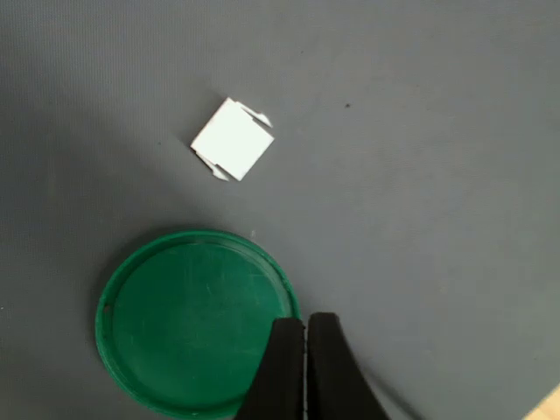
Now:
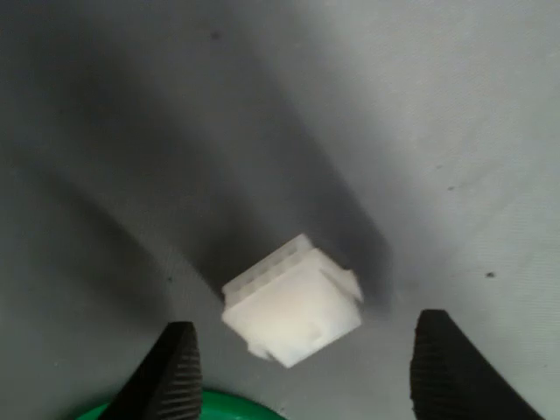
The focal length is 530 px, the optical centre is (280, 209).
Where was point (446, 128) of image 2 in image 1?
[287, 16]
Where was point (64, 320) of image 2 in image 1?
[102, 185]
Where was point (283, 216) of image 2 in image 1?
[214, 88]
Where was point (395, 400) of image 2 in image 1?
[324, 214]
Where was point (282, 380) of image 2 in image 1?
[245, 210]
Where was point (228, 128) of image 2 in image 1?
[171, 38]
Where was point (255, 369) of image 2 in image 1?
[225, 204]
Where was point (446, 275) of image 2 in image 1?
[322, 110]
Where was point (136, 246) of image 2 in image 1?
[136, 123]
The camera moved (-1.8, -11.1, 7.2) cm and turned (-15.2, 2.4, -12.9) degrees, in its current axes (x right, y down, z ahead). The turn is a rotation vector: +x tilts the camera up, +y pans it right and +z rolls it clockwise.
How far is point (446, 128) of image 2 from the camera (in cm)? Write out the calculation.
In image 1: (287, 16)
Lens distortion: small
With the camera's turn undone = (287, 16) rotated by (15.2, -2.4, 12.9) degrees = (331, -158)
Parallax in y = -158 - 128 = -286 px
Pixels from centre = -158 - 209 = -367 px
Depth = (focal length × move down - pixels from centre × move ahead) / parallax = (530 × (-11.1) - (-367) × 7.2) / (-286) = (-5883 - (-2642.4)) / (-286) = -3240.6 / (-286) = 11.3 cm
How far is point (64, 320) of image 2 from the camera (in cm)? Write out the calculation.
In image 1: (102, 185)
Lens distortion: small
With the camera's turn undone = (102, 185) rotated by (15.2, -2.4, 12.9) degrees = (93, -7)
Parallax in y = -7 - 320 = -327 px
Pixels from centre = -7 - 209 = -216 px
Depth = (focal length × move down - pixels from centre × move ahead) / parallax = (530 × (-11.1) - (-216) × 7.2) / (-327) = (-5883 - (-1555.2)) / (-327) = -4327.8 / (-327) = 13.2 cm
